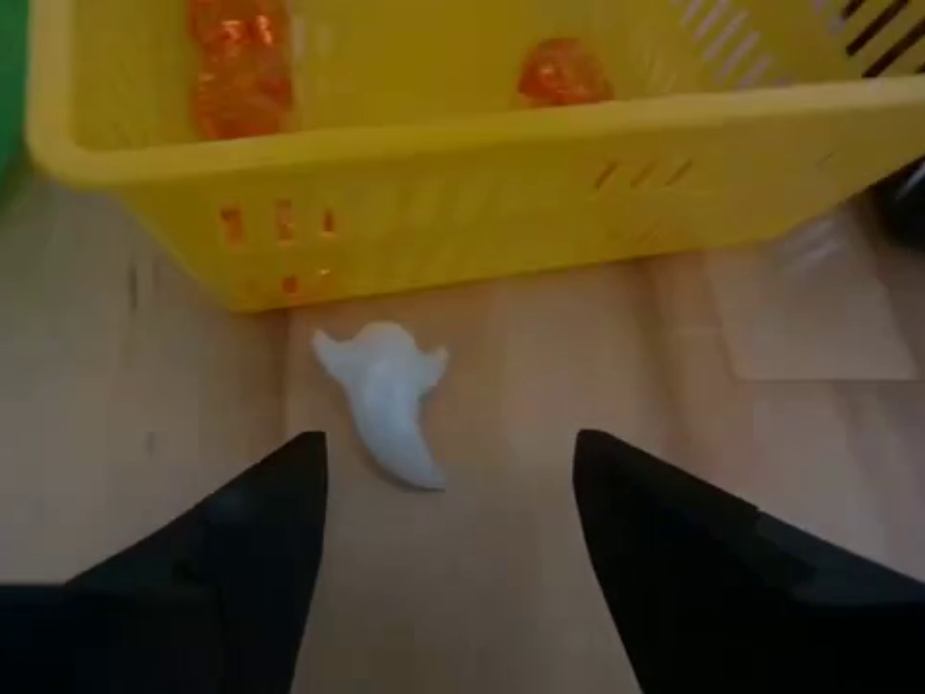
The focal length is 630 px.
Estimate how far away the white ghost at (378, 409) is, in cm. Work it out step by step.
Physical size: about 2.5 cm
Edge pixels: (377, 460), (381, 323)
Apparent size = sqrt((381 - 377)^2 + (460 - 323)^2) = 137 px
Distance from the camera = focal length * physical size / apparent size = 630 * 2.5 / 137 = 11.5 cm
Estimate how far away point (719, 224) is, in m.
0.13
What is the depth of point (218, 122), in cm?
13.6
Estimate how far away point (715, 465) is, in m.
0.12
